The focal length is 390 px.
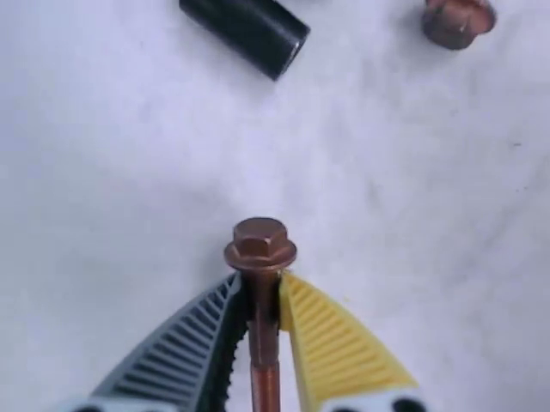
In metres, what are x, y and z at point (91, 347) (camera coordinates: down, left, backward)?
(0.057, 0.076, -0.160)

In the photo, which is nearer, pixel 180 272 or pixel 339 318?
pixel 339 318

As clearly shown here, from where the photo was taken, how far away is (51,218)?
0.14 m

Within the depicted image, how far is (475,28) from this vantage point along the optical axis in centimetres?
10.6

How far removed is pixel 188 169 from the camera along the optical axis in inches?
5.36

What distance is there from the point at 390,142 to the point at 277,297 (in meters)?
0.06

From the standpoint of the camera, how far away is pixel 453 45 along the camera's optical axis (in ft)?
0.37

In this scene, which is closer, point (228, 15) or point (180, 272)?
point (228, 15)

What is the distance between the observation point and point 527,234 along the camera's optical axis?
13.7 centimetres

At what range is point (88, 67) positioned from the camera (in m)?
0.13

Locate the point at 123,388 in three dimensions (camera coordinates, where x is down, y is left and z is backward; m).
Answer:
(0.037, 0.031, -0.079)

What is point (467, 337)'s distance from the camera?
15.0cm

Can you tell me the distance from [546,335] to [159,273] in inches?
5.90

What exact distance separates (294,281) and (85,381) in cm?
11.2

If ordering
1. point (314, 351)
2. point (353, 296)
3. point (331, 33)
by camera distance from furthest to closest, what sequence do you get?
point (353, 296) > point (331, 33) > point (314, 351)

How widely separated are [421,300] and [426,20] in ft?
0.32

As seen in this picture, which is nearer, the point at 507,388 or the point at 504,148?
the point at 504,148

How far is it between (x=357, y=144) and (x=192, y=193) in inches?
2.37

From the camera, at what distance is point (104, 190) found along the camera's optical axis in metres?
0.14

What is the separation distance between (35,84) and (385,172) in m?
0.12

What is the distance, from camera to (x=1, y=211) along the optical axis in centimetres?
14.4

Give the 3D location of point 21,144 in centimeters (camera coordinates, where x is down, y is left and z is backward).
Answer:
(-2.2, 8.9, -13.6)

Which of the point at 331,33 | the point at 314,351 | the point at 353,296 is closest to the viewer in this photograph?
the point at 314,351
